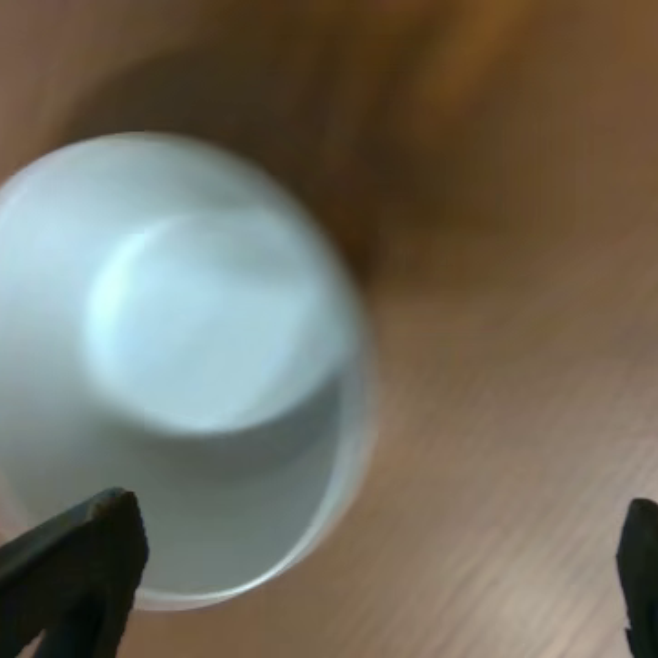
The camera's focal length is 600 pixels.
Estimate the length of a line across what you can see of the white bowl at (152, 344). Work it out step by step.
Real span: about 13.3 cm
Opposite edges: (45, 156), (259, 583)
Span in the image = sqrt((259 - 45)^2 + (583 - 156)^2) = 478 px
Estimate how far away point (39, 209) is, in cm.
17.5
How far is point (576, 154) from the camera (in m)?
0.16
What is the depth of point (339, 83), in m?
0.17
